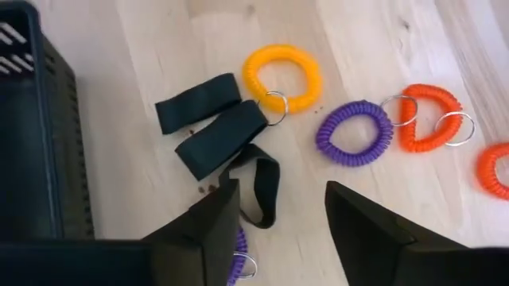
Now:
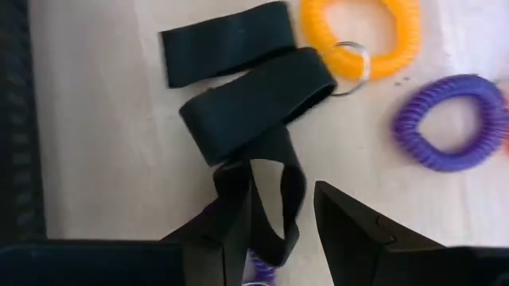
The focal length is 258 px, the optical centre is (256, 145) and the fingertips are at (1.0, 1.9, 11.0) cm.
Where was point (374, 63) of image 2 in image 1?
[293, 102]
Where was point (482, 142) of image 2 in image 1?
[377, 144]
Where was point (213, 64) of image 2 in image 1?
[190, 117]
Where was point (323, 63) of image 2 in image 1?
[258, 110]
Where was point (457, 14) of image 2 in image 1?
[350, 62]
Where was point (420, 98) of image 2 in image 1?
[329, 120]
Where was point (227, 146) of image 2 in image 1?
[208, 168]
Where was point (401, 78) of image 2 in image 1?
[317, 107]
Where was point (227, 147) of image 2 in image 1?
[207, 169]
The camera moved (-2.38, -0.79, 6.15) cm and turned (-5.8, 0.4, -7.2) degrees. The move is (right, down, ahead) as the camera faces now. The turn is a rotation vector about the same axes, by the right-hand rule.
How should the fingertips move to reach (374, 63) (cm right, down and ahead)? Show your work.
Same point in image 1: (293, 102)
Lens distortion: small
With the camera's turn undone = (293, 102) rotated by (5.8, -0.4, 7.2) degrees = (299, 80)
Disparity in x = 299 − 374 = -75 px
Pixels from centre = 299 − 256 = 43 px
Depth = (focal length × move right − pixels from centre × move ahead) / disparity = (258 × (-2.38) − 43 × 6.15) / (-75) = (-614.04 − 264.45) / (-75) = -878.49 / (-75) = 11.7 cm
Right of the camera = (x − centre x) × depth / focal length = (374 − 256) × 11.7 / 258 = 5.4 cm
Down from the camera = (y − centre y) × depth / focal length = (63 − 145) × 11.7 / 258 = -3.7 cm
From the fingertips = (right, down, depth) − fingertips = (5.4, -3.7, 11.7) − (1.0, 1.9, 11.0) = (4.4, -5.6, 0.7) cm
Between the fingers? no
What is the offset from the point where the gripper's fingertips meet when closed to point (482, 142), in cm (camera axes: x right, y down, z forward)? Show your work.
Same point in image 1: (377, 144)
Lens distortion: small
With the camera's turn undone = (377, 144) rotated by (5.8, -0.4, 7.2) degrees = (376, 133)
Disparity in x = 376 − 482 = -106 px
Pixels from centre = 376 − 256 = 120 px
Depth = (focal length × move right − pixels from centre × move ahead) / disparity = (258 × (-2.38) − 120 × 6.15) / (-106) = (-614.04 − 738) / (-106) = -1352.04 / (-106) = 12.8 cm
Right of the camera = (x − centre x) × depth / focal length = (482 − 256) × 12.8 / 258 = 11.2 cm
Down from the camera = (y − centre y) × depth / focal length = (142 − 145) × 12.8 / 258 = -0.1 cm
From the fingertips = (right, down, depth) − fingertips = (11.2, -0.1, 12.8) − (1.0, 1.9, 11.0) = (10.2, -2.0, 1.8) cm
Between the fingers? no
